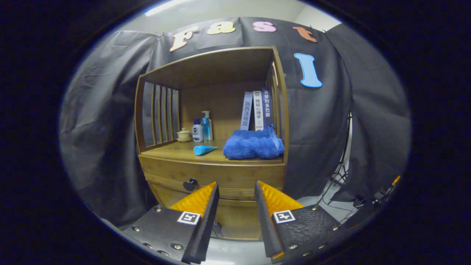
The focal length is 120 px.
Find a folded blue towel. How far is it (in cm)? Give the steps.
Position in the image: (254, 144)
Edges: (225, 143), (282, 142)
Apparent size = √((282 - 225)² + (143 - 142)²) = 57 px
Real size ≈ 15.4 cm
Distance = focal length · real size / apparent size = 120 · 15.4 / 57 = 32.4 cm
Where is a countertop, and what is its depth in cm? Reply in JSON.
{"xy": [180, 151], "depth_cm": 42.1}
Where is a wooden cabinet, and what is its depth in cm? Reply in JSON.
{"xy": [217, 173], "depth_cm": 31.9}
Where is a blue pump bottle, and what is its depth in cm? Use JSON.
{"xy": [206, 127], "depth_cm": 61.5}
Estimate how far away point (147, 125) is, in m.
0.683
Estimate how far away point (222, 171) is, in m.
0.316
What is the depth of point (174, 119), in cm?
65.6
